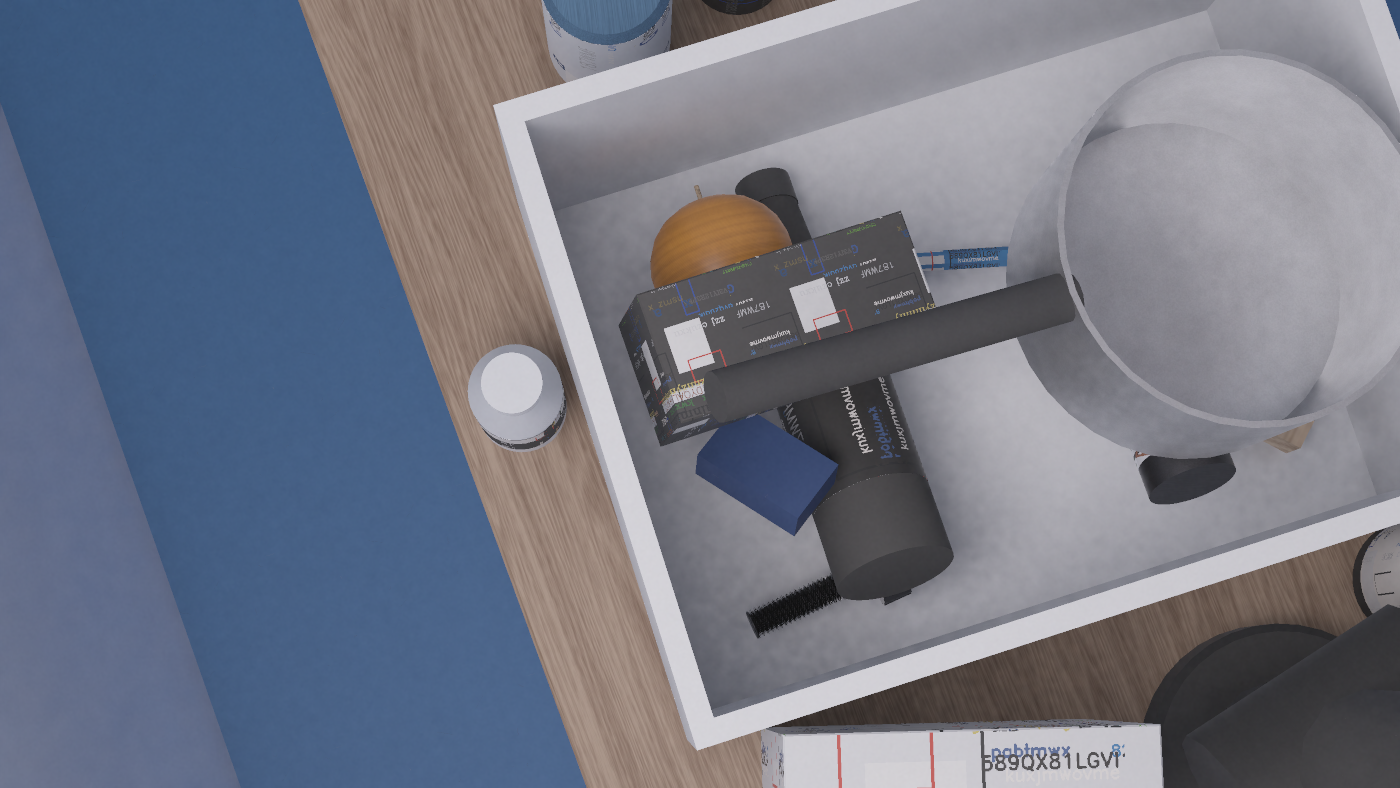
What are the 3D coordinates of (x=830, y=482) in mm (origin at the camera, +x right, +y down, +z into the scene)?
(63, 43, 1187)

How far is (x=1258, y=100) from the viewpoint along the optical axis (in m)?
1.122

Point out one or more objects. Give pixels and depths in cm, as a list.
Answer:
- box [765,313]: 112.3 cm
- block [767,471]: 117.6 cm

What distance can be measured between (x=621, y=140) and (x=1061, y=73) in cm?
27.4

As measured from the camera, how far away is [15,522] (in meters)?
1.644

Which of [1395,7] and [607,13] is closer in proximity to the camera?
[607,13]

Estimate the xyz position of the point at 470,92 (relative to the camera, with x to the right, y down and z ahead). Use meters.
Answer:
(-0.124, -0.163, 1.318)

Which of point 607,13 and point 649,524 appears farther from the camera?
point 607,13

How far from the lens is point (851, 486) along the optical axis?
119.2cm

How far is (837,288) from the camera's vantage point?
1130 mm

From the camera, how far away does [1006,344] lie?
1.306m

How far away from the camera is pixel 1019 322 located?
1036mm

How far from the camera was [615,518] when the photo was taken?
1.292 m

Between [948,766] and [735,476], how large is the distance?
181 mm

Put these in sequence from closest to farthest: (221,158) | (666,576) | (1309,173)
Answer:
1. (666,576)
2. (1309,173)
3. (221,158)

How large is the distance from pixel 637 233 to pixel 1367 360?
1.318 feet

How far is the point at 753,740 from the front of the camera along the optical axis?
1.280m

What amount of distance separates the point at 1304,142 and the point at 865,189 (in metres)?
0.262
